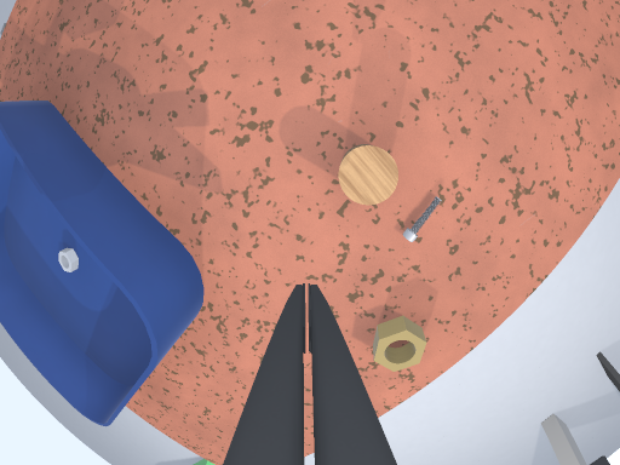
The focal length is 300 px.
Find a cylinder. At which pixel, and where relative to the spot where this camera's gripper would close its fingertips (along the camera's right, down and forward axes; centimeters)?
[368,174], offset (2.7, -5.1, 1.1)

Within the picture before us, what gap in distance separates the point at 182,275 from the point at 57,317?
0.764 feet

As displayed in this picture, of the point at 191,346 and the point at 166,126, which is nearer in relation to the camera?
the point at 166,126

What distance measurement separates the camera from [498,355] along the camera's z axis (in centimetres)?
112.5

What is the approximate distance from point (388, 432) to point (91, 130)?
179.2 cm

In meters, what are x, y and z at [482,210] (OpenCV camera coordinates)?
(0.104, -0.014, 0.159)

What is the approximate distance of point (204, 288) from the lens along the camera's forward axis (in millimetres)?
201

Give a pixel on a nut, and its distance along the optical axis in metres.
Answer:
[402,352], 0.189 metres

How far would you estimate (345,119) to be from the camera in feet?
0.508

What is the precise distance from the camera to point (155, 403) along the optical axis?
265 mm

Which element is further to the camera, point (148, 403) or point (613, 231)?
point (613, 231)

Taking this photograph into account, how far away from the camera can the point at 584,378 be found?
111.9cm

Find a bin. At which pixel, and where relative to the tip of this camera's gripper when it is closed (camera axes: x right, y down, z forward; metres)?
(85, 303), offset (-0.218, 0.044, 0.111)

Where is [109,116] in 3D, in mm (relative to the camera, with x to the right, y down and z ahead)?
(-145, -84, 171)

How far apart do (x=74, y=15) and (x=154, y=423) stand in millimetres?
442

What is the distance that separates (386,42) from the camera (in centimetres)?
13.8

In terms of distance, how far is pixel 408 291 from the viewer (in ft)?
0.596

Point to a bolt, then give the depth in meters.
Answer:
(420, 222), 0.162 meters

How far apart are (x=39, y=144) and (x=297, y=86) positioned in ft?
0.592

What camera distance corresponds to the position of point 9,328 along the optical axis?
0.633 feet

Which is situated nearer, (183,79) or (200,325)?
(183,79)
